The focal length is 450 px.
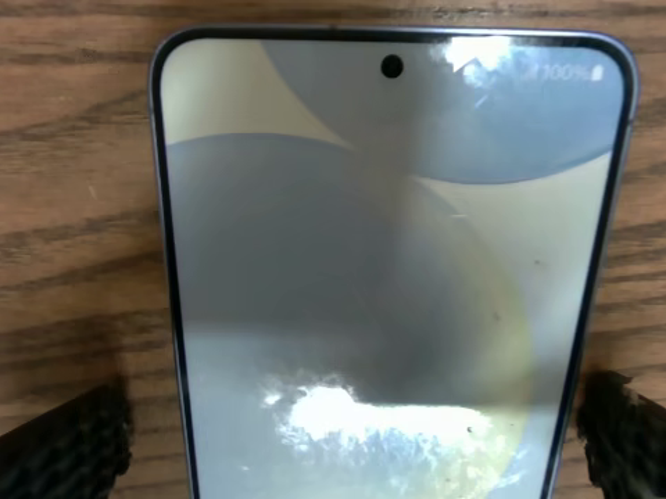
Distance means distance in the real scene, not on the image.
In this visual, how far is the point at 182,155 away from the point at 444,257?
47 millimetres

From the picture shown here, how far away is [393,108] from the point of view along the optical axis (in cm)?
7.1

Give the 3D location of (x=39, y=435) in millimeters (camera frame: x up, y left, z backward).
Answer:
(-29, 46, -70)

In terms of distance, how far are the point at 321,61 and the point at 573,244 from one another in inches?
2.03

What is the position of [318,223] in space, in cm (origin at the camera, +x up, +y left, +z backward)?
(0.4, 0.2, -7.7)

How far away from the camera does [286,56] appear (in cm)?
6.9

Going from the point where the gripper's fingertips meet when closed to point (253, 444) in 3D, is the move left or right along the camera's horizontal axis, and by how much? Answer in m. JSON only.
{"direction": "left", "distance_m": 0.017}

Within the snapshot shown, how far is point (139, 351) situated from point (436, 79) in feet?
0.25

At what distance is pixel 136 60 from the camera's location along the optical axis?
7.6 centimetres

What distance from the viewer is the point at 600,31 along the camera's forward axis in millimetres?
73

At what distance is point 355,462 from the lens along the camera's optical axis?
0.09 m

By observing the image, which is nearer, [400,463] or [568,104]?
[568,104]

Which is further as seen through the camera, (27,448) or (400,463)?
(400,463)

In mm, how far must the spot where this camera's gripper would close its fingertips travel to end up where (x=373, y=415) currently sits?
10

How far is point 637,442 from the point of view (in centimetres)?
7.6

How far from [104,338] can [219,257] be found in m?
0.04

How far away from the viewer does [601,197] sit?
7.3cm

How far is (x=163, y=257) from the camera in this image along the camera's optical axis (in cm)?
8.7

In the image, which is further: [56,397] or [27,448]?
[56,397]

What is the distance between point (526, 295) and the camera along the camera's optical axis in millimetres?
79

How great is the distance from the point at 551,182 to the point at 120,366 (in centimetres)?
9.0

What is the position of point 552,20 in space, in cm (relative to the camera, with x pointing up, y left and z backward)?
(3.8, -3.6, -7.3)

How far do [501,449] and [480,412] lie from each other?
0.41 inches

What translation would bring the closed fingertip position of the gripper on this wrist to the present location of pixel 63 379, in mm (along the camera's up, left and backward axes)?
(6, 58, -1)
